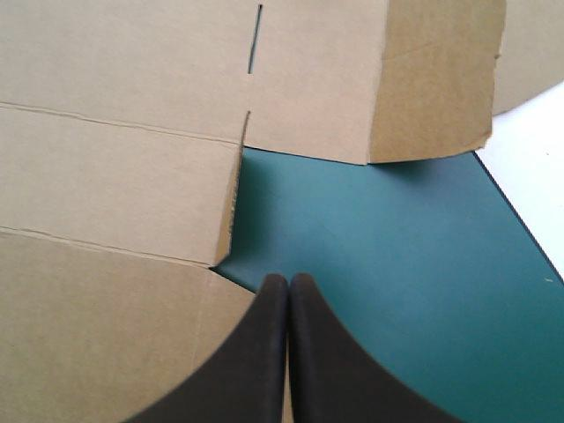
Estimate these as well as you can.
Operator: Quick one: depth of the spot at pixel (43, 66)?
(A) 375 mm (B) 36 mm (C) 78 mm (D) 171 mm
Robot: A
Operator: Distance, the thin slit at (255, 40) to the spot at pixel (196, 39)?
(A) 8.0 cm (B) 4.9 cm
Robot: B
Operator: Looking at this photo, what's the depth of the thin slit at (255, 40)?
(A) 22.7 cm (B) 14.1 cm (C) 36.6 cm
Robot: C
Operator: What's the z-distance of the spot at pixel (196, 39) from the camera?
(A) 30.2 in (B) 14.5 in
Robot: B
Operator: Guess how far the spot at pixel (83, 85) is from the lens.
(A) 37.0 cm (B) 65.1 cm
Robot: A
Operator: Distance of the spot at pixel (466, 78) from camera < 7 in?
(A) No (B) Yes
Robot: A
